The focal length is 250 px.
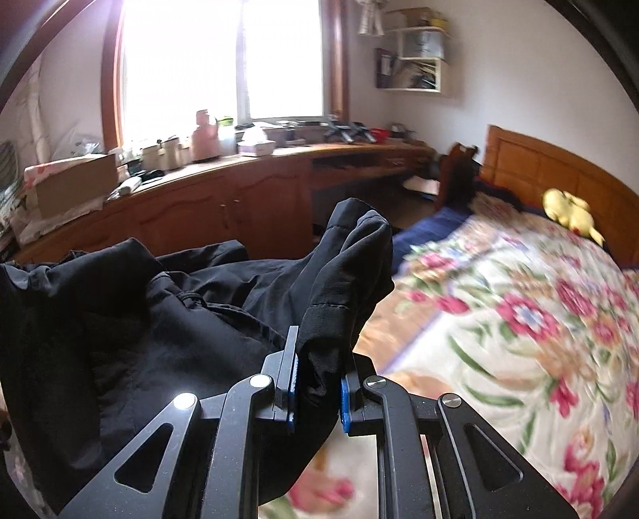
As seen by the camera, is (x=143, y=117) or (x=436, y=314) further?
(x=143, y=117)

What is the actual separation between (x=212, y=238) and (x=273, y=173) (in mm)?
316

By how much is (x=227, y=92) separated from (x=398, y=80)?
3.675 ft

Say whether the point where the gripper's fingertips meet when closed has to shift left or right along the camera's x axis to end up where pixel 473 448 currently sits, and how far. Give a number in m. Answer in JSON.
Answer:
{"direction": "right", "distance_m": 0.043}

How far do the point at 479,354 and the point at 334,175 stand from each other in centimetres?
90.7

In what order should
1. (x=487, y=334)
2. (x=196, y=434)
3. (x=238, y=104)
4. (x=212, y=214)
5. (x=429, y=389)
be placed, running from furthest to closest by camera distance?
(x=238, y=104), (x=212, y=214), (x=487, y=334), (x=429, y=389), (x=196, y=434)

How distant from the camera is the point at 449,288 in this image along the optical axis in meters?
0.547

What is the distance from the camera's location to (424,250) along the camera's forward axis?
0.682 meters

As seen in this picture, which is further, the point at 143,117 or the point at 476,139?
the point at 476,139

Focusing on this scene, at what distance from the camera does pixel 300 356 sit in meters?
0.096

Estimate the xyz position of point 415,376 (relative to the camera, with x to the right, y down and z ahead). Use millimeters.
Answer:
(159, 170, 364)

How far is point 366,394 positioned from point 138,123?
1.408 metres

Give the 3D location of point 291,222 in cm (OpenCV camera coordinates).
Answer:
(-10.9, -20.1, 97.6)

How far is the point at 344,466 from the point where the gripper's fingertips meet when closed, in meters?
0.248

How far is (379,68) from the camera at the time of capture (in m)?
1.262

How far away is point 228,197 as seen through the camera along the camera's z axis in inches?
29.82

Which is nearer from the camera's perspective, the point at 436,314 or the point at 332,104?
the point at 436,314

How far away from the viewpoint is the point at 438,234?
0.756 meters

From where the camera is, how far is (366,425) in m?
0.064

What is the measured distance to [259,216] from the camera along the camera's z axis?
869 mm

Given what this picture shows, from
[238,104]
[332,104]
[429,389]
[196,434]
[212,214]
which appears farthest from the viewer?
[332,104]

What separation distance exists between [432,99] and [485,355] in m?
1.732

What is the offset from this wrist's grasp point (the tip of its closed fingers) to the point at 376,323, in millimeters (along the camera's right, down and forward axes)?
(111, 61, 338)

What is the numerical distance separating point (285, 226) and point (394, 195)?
67.7cm

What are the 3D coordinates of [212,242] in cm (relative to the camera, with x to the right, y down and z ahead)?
(-36.2, -10.4, 78.8)

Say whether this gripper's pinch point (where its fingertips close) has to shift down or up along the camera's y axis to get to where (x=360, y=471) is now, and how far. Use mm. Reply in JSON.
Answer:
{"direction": "down", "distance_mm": 219}

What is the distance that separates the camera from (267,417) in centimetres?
6.4
